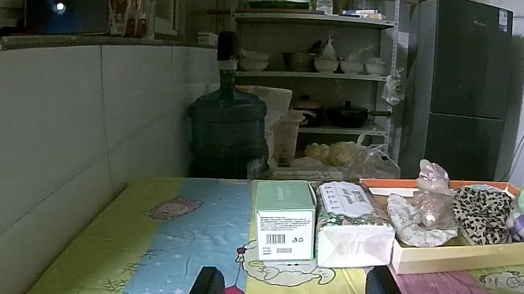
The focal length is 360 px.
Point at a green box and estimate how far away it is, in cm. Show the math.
Pixel: (283, 202)
Endpoints: (256, 220), (315, 220)
Span in the image = 315 - 256 = 59 px
Real span ≈ 6.5 cm
Depth = focal length × real span / span in the image = 360 × 6.5 / 59 = 39.7 cm
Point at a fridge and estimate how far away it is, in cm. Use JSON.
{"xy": [458, 65], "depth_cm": 192.1}
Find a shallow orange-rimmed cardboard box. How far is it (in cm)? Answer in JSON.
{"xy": [410, 259], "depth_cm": 37.4}
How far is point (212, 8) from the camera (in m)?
2.004
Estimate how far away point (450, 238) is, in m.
0.432
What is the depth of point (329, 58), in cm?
207.9
